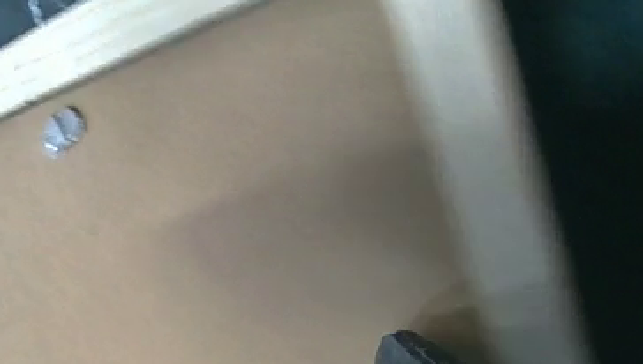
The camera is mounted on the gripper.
[request] the depth at pixel (366, 156)? Use a full sentence.
[reply] From where the picture was taken, pixel (366, 156) is about 0.154 m away.
[request] What is the depth value of pixel (329, 98)? Use a full sentence.
[reply] Relative to the camera, pixel (329, 98) sits at a depth of 0.154 m.
[request] Which sits in front relative to the camera, pixel (497, 237) or pixel (7, 326)? Use a full sentence.
[reply] The nearer to the camera, of pixel (497, 237) and pixel (7, 326), is pixel (497, 237).
[request] Which object has the greater depth, pixel (539, 265) or pixel (214, 83)? Use a full sentence.
[reply] Between pixel (539, 265) and pixel (214, 83), the more distant from the lens is pixel (214, 83).
[request] How far off is pixel (469, 181) from whoever took this picture? Use a full sentence.
[reply] As far as I can tell, pixel (469, 181) is 0.137 m from the camera.
